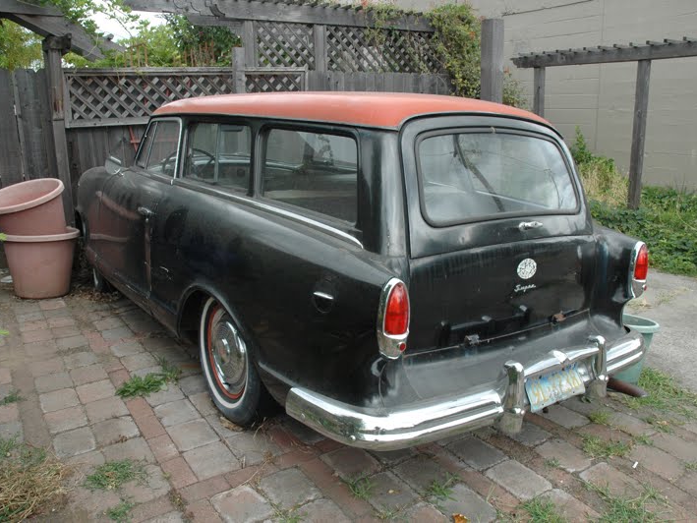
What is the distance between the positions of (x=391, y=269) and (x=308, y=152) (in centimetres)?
85

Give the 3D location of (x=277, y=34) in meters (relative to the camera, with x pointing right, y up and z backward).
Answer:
(-0.91, 2.90, -7.87)

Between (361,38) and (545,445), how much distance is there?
22.6ft

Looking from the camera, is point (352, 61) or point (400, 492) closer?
point (400, 492)

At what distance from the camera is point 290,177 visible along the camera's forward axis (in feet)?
10.2

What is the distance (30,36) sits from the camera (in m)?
10.4

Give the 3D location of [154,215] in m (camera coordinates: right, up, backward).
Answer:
(-1.22, 0.29, -3.86)

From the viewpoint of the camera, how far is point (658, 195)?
849cm

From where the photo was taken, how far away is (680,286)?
5692mm

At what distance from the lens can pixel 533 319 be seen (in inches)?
117

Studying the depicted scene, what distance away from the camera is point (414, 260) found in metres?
2.56

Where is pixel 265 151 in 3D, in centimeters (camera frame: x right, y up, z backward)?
(-44, 58, -325)

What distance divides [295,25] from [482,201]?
5988 millimetres

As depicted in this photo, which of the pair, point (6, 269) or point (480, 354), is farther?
point (6, 269)

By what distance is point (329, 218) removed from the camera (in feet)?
9.29

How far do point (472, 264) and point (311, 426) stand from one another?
98cm

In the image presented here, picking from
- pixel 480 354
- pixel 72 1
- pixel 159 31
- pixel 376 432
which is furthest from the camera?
pixel 159 31

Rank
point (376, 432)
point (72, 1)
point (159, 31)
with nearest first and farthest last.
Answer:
1. point (376, 432)
2. point (72, 1)
3. point (159, 31)

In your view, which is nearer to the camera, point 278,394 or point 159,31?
point 278,394

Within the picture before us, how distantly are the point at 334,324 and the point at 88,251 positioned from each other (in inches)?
134

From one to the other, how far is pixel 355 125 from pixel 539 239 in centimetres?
103

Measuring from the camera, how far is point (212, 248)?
323 centimetres

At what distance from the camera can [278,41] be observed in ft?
25.9
